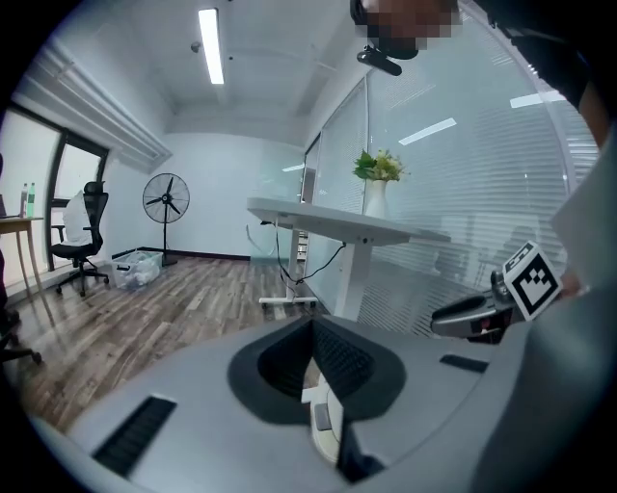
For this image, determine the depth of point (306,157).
2594 mm from the camera.
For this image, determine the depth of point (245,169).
2281 mm from the camera.
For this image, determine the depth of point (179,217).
1704 mm from the camera.
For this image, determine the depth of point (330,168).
1529 mm from the camera.
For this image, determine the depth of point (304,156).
2599 mm from the camera.
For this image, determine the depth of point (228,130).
2043 mm from the camera.
